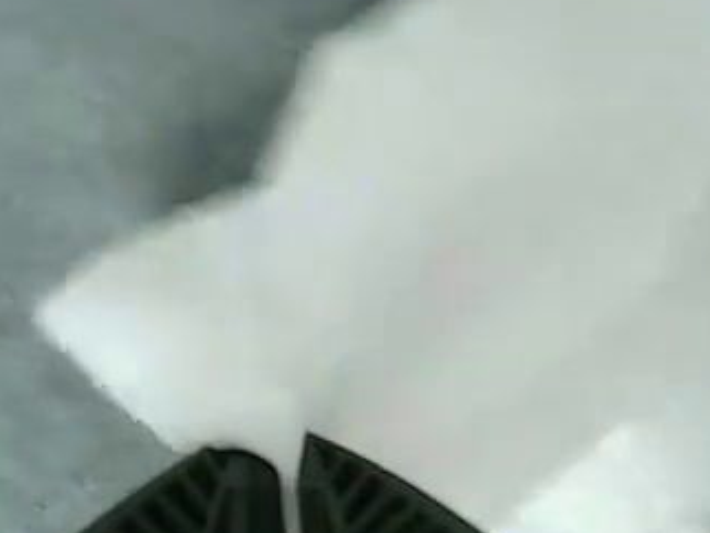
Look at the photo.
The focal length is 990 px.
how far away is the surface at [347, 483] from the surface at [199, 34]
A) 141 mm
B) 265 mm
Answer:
A)
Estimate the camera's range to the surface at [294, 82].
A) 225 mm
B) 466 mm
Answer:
A)
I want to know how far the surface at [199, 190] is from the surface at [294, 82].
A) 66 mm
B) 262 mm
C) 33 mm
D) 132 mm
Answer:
C)
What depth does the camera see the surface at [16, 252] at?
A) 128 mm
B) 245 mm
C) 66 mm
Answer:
B)
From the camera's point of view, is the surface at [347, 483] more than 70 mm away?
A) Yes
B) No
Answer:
A)
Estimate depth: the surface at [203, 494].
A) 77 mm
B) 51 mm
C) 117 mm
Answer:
C)
